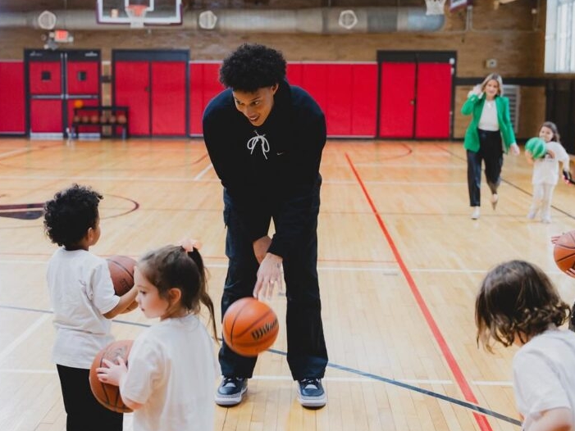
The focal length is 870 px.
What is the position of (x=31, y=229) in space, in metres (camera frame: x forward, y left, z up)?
(8.94, 2.68, -0.15)

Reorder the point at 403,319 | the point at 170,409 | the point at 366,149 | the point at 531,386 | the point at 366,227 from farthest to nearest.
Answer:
the point at 366,149, the point at 366,227, the point at 403,319, the point at 170,409, the point at 531,386

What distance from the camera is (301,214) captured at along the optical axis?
12.4 feet

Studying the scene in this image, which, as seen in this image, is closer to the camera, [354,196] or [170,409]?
[170,409]

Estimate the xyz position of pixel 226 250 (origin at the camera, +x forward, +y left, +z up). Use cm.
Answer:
(412, 29, -17)

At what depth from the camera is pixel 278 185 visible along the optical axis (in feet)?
12.7

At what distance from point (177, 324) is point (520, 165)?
49.5ft

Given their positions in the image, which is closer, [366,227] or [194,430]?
[194,430]

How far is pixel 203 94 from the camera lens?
22855mm

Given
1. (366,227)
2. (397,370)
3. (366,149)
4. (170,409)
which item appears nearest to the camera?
(170,409)

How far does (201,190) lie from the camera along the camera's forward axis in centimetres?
1247

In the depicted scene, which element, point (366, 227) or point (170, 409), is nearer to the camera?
point (170, 409)

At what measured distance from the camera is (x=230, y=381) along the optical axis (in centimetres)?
423

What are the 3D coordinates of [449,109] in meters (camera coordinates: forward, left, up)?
(22.59, -4.15, 2.72)

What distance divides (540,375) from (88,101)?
72.0 feet

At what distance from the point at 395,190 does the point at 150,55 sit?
12.0 metres

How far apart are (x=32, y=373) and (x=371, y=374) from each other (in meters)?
1.83

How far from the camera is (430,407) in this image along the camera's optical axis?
424cm

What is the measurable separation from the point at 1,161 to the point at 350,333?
12439mm

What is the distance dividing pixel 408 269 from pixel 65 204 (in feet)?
16.2

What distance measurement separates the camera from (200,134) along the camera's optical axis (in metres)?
23.0

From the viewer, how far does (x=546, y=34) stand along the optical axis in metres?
21.3

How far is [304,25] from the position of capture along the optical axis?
21.3m
